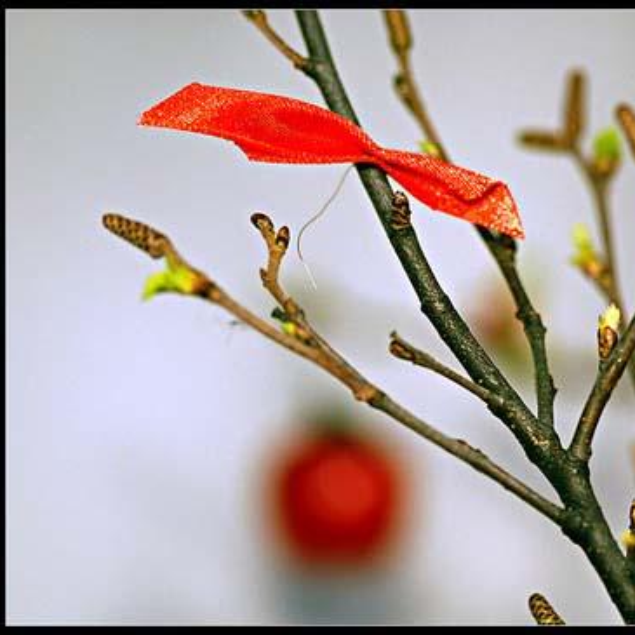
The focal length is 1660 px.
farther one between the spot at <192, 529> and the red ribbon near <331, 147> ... The spot at <192, 529>
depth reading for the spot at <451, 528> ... 83.9 centimetres
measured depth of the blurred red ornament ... 81.0 centimetres
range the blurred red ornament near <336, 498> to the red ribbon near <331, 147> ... 46.0 centimetres
